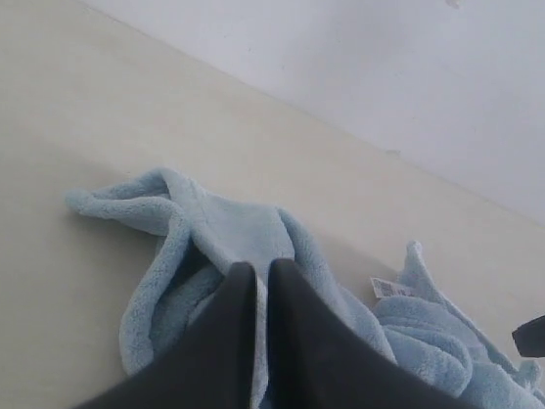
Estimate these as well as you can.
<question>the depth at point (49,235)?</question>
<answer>about 0.322 m</answer>
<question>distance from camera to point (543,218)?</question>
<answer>about 0.844 m</answer>
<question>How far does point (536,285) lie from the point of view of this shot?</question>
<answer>about 0.663 m</answer>
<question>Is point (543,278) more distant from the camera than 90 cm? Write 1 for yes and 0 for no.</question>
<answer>0</answer>
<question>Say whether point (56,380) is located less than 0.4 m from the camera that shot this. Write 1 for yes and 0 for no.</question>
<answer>1</answer>
